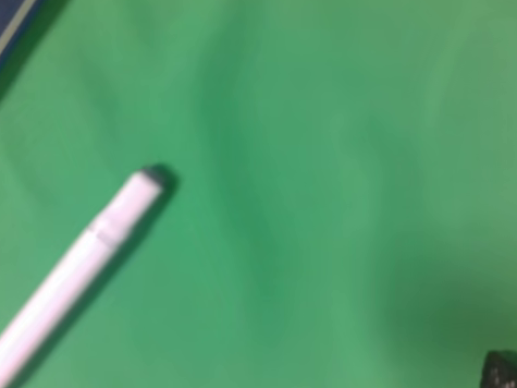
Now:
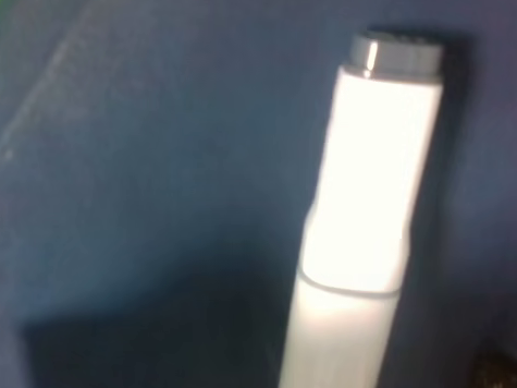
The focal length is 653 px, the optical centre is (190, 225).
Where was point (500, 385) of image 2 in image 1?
on the gripper
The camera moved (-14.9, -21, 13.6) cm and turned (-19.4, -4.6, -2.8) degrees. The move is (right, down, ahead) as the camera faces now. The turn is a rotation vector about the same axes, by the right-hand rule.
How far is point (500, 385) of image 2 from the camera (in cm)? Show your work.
Same point in image 1: it moves with the camera, so can't triangulate
Depth: about 10.7 cm
